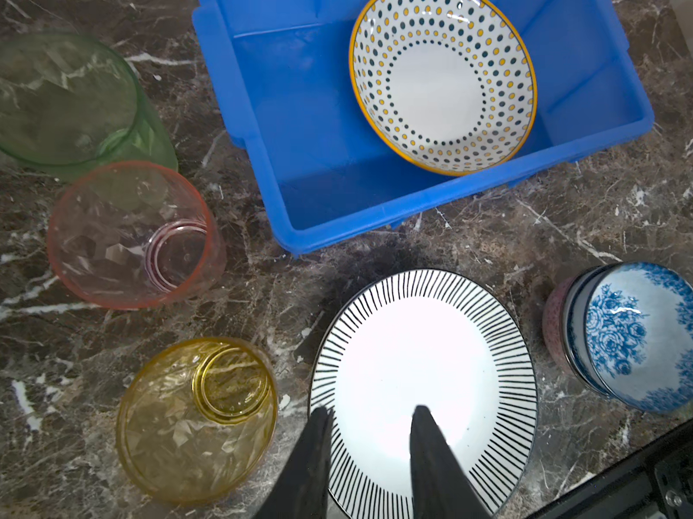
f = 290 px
Does the striped plate at (423, 341) need to move down or up in the image so that it reaches the dotted plate at (441, 63)? Answer: Up.
The striped plate at (423, 341): move left or right to align with the gripper? Answer: Left.
If the goal is alignment with the dotted plate at (441, 63), is the correct sideways move for the gripper right or left? Answer: Right.
